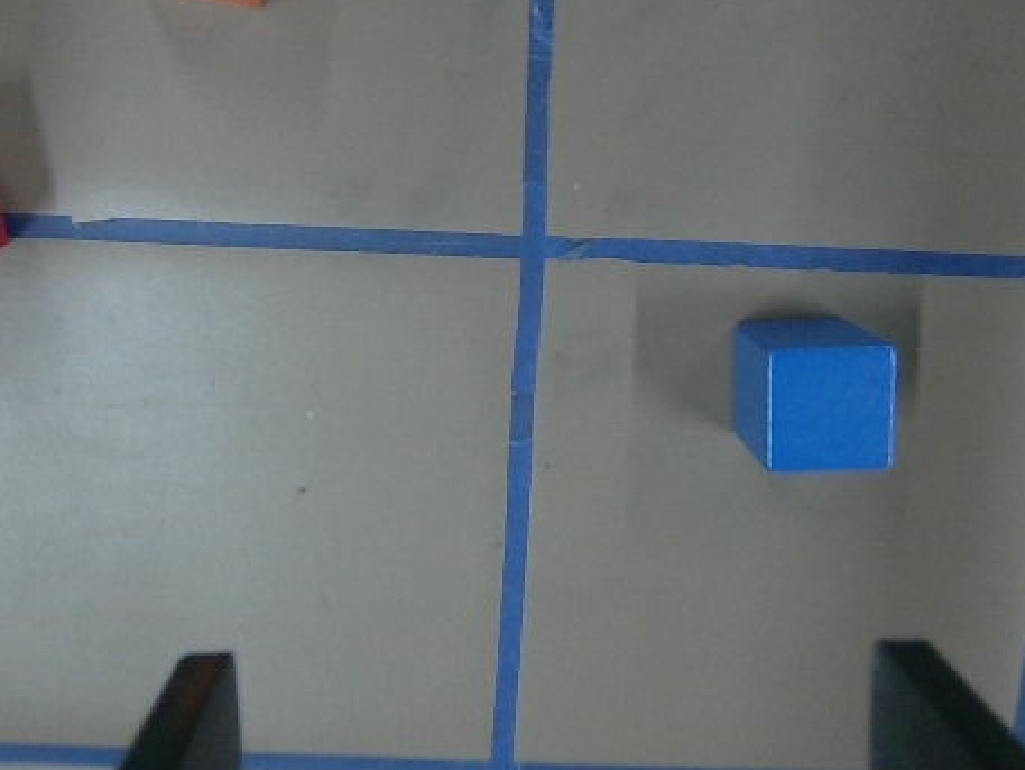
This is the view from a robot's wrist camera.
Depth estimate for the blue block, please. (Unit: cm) 39.1 centimeters.
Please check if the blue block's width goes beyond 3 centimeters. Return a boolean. True
